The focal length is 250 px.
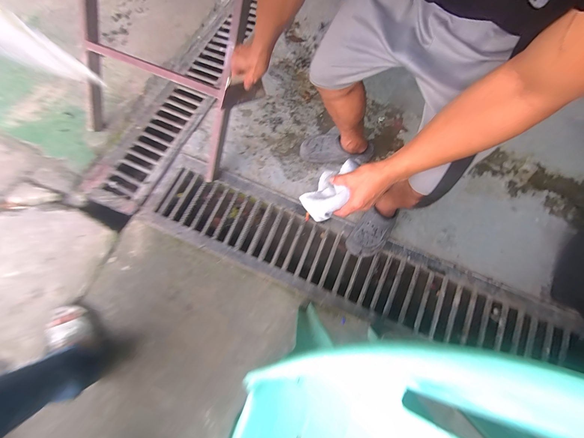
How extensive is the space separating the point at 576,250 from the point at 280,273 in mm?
1007

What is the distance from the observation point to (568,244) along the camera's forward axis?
2.887ft

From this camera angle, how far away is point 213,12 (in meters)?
1.321

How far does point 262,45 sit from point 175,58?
3.191ft

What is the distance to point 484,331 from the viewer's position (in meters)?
0.827

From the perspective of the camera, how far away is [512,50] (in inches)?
14.76

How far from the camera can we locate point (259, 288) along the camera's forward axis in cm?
88.9

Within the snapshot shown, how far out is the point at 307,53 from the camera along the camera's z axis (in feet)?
3.925

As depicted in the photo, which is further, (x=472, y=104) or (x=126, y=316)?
(x=126, y=316)

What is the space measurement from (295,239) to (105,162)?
0.882 metres

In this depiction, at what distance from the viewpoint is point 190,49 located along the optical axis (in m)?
1.261

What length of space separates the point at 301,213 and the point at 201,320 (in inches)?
20.45

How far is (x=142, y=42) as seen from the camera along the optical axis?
1241mm

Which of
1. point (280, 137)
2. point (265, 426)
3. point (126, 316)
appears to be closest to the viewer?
point (265, 426)

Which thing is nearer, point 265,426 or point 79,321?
point 265,426

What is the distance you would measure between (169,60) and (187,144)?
513mm

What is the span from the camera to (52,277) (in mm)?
922

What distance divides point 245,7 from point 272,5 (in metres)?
0.399

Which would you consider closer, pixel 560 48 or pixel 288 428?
pixel 560 48

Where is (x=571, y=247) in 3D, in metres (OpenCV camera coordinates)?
(0.965, 0.099, 0.859)

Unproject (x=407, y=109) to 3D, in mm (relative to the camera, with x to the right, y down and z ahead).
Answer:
(507, -483, 1090)

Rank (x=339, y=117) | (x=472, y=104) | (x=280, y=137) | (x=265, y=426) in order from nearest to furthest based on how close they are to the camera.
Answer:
(x=472, y=104), (x=265, y=426), (x=339, y=117), (x=280, y=137)

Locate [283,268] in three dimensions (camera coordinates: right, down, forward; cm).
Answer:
(-3.2, 18.0, 90.9)
